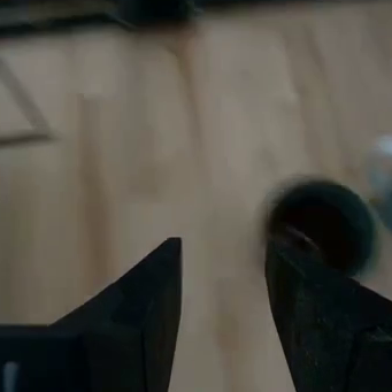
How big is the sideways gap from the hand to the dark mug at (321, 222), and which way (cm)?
11.3 centimeters to the right

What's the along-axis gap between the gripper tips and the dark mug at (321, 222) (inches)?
Approximately 9.5 inches

